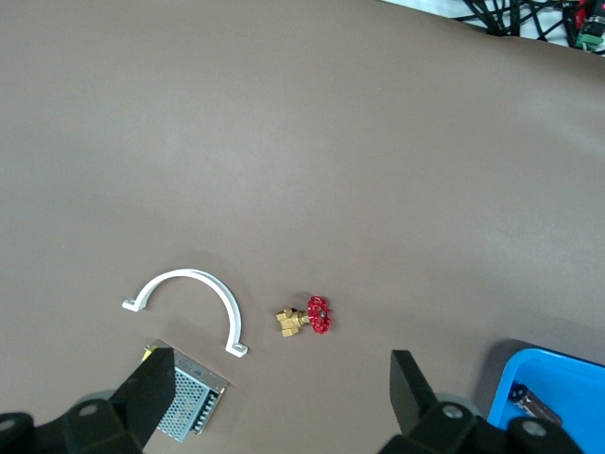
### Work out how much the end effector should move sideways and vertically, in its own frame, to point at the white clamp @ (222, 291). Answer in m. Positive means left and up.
[0.110, -0.057]

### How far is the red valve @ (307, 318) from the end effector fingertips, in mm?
353

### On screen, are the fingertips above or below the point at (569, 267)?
below

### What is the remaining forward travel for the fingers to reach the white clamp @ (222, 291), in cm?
36.1

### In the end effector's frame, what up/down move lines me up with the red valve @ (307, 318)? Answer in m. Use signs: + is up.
-0.090

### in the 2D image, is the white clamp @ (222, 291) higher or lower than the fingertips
higher

